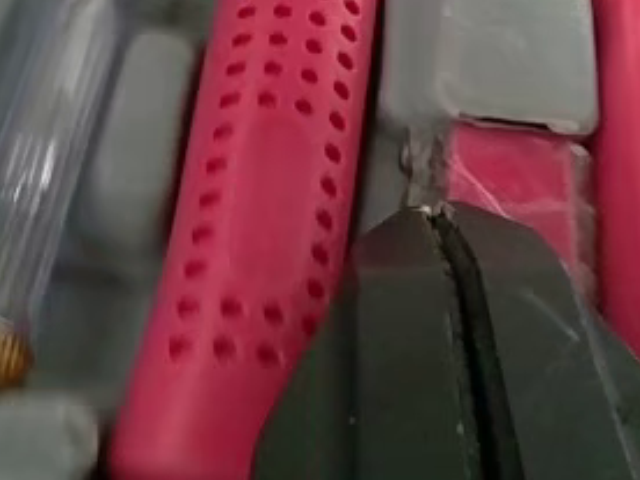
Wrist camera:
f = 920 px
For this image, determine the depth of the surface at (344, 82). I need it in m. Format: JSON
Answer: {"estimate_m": 0.111}
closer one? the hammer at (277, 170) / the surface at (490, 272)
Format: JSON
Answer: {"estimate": "surface at (490, 272)"}
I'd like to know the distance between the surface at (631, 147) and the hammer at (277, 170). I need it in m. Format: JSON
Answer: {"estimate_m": 0.043}
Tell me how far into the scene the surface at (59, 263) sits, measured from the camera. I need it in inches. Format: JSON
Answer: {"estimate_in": 4.1}
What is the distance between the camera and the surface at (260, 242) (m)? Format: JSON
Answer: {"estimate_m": 0.099}
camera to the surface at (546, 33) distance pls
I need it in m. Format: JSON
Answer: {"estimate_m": 0.117}
